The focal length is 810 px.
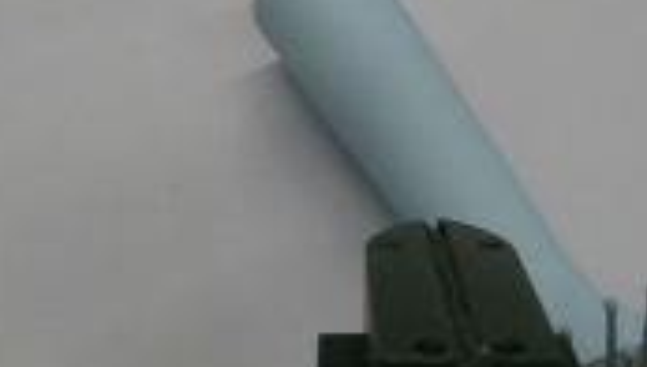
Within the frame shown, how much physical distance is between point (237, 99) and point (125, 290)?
0.056 m

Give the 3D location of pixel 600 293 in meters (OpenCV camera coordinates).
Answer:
(0.053, 0.021, 0.153)

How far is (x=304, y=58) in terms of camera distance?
17.7 cm

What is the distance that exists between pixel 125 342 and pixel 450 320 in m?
0.091

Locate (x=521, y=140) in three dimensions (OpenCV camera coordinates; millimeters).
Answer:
(44, -9, 181)

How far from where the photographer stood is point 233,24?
0.700ft

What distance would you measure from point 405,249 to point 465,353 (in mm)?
22

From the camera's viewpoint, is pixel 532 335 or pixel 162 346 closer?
pixel 532 335

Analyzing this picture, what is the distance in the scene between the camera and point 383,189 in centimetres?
16.5

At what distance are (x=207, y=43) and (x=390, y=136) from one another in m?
0.069

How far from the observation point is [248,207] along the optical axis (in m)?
0.176

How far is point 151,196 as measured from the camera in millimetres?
180

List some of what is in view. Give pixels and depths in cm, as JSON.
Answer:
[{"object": "handle", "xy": [390, 102], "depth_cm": 16.4}]

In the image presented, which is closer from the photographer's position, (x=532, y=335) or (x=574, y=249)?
(x=532, y=335)

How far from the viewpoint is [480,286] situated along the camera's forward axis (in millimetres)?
90

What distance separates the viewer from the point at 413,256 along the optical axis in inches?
3.84

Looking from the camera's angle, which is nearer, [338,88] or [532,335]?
[532,335]

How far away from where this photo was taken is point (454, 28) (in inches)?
8.10
